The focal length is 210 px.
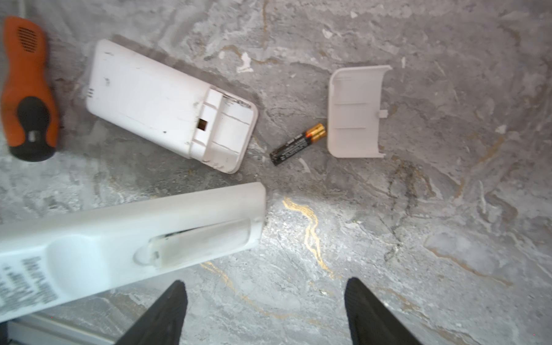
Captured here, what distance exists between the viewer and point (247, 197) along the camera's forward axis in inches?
5.28

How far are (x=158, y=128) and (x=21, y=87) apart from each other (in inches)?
4.47

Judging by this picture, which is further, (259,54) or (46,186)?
(46,186)

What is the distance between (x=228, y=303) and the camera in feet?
0.607

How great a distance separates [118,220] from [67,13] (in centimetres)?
17.8

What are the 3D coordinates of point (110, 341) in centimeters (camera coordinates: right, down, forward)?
(-17.5, 16.8, 20.5)

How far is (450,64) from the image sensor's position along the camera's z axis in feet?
0.471

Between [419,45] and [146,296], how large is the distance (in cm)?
29.6

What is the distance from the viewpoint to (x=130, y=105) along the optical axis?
0.145 meters

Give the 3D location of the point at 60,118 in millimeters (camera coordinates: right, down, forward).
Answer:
(-192, -45, 171)

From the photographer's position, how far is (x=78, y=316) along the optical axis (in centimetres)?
20.3

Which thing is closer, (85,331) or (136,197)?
(136,197)

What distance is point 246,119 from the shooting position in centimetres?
15.1

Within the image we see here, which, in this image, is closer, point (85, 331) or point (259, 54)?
point (259, 54)

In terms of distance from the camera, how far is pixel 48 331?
21.1 cm

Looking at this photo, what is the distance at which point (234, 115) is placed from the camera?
0.149 metres

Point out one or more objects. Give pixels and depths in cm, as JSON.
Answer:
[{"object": "long remote", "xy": [123, 245], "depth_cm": 10.2}]

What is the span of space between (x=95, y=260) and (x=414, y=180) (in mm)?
204
